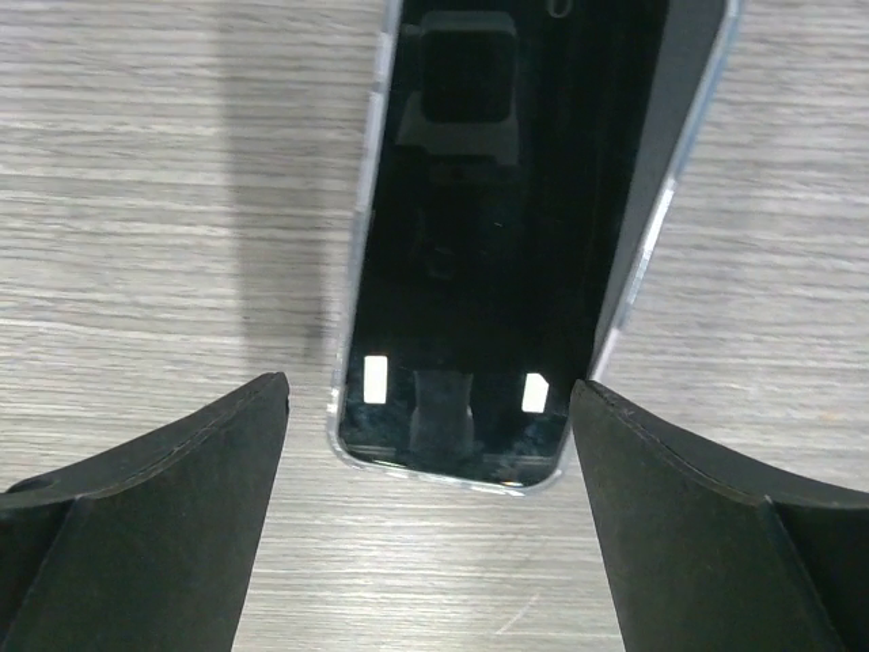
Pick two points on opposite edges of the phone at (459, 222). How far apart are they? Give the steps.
True size ~ 8.1 cm
Edge pixels: (356, 207), (650, 251)
Size in pixels = sqrt((650 - 356)**2 + (251 - 207)**2) = 297 px
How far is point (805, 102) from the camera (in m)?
0.13
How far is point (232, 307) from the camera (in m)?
0.15
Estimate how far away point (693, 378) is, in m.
0.16
